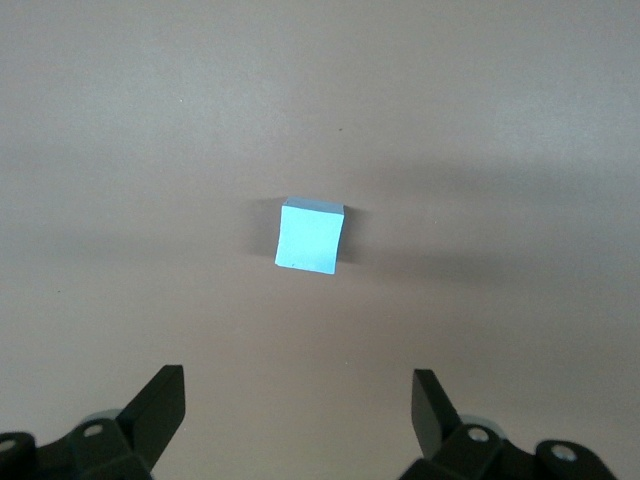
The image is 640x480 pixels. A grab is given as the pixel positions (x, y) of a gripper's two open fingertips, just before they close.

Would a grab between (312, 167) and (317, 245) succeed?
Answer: No

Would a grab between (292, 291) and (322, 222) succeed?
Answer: No

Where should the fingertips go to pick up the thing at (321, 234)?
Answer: [[273, 227], [349, 238]]

